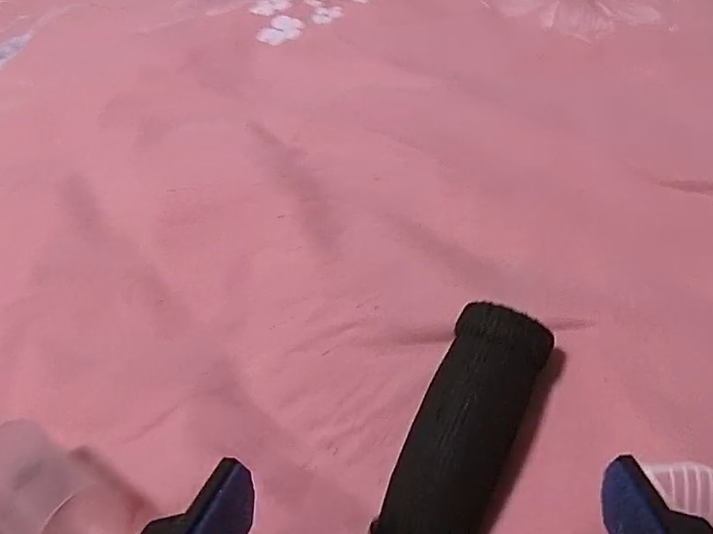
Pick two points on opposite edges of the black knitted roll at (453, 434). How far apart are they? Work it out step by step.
Actual size ≈ 3.3 cm
Endpoints: (414, 418), (514, 460)
Size in the image = √((514 − 414)² + (460 − 418)²) = 108 px
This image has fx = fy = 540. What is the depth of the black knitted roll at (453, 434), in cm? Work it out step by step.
Depth = focal length × actual size ÷ size in the image = 540 × 3.3 ÷ 108 = 16.5 cm
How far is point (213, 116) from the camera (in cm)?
29.9
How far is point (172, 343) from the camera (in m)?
0.216
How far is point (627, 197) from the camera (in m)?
0.222
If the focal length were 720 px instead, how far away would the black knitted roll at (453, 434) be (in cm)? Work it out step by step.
Depth = focal length × actual size ÷ size in the image = 720 × 3.3 ÷ 108 = 22.0 cm
